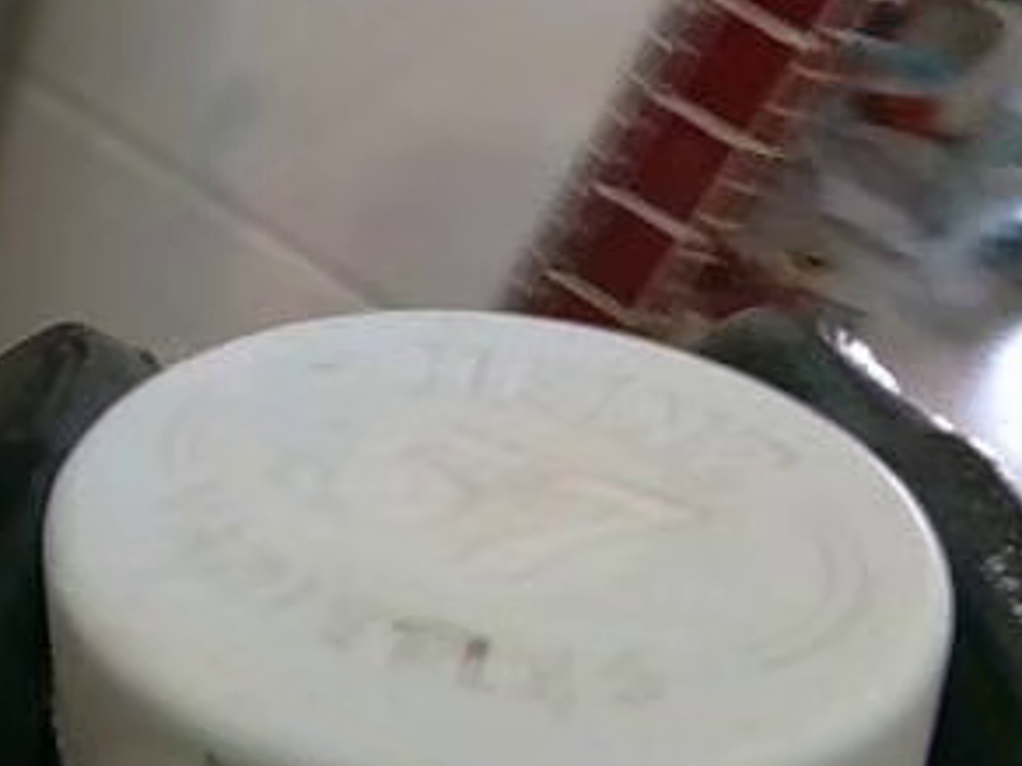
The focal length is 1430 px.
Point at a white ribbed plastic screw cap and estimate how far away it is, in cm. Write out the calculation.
Pixel: (495, 676)
Opposite edges: (54, 729), (932, 729)
Size in the image = 932 - 54 = 878 px
True size ≈ 3.7 cm
Depth = focal length × true size / size in the image = 1430 × 3.7 / 878 = 6.0 cm
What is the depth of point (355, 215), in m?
0.711
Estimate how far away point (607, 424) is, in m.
0.072
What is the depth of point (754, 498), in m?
0.067
